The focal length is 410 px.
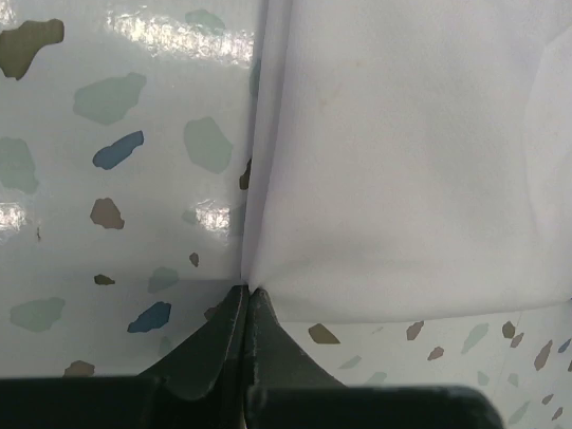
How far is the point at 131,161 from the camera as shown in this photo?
0.122 meters

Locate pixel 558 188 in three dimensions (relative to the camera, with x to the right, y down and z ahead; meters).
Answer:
(0.125, -0.012, 0.193)

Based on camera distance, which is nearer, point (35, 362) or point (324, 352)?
point (35, 362)

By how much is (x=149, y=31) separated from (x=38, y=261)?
0.074 m

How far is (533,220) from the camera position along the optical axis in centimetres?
18.9

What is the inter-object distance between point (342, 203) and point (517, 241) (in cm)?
9.4

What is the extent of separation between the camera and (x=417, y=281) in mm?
167

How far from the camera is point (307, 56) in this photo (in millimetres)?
130

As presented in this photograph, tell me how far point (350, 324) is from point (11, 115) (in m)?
0.143

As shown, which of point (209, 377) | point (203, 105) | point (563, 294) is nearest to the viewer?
point (209, 377)

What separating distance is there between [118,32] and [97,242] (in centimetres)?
6.1

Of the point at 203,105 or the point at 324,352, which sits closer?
the point at 203,105

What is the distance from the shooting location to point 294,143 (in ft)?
0.448

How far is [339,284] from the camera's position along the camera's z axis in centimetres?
15.8

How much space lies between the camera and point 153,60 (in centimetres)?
11.7

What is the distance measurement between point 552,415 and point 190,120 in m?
0.308

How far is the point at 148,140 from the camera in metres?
0.122

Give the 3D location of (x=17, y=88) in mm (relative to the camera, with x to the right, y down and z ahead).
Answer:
(-70, -33, 105)

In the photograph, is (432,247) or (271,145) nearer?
(271,145)

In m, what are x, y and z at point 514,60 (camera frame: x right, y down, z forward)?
(0.086, -0.058, 0.160)

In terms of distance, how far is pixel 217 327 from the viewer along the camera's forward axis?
102 millimetres

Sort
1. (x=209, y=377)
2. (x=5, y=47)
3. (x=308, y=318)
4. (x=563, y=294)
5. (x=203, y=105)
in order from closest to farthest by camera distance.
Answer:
(x=209, y=377), (x=5, y=47), (x=203, y=105), (x=308, y=318), (x=563, y=294)
